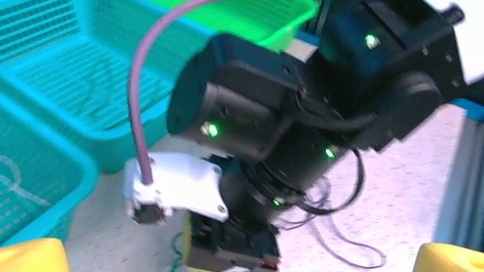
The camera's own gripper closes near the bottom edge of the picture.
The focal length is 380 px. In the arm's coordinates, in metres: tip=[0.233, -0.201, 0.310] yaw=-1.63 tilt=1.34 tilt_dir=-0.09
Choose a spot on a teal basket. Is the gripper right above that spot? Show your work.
Teal basket: at (4, 183)
Going straight down, the gripper lands: below the image
Error right in the image ≈ -0.242 m
Error up in the image ≈ 0.235 m
Image right, in the arm's axes = (cos(yaw), sin(yaw)) = (cos(-1.63), sin(-1.63)) = (-0.059, -0.998)
Image up, in the arm's axes = (-sin(yaw), cos(yaw)) = (0.998, -0.059)
Move = error right × image right + error up × image up = -0.242 × (-0.059, -0.998) + 0.235 × (0.998, -0.059) = (0.249, 0.228) m
New position = tip + move = (0.233, -0.201) + (0.249, 0.228) = (0.482, 0.027) m
Length of the move = √(0.249² + 0.228²) = 0.338 m
Lined up (within 0.02 m)? 0.338 ≥ 0.02, so no
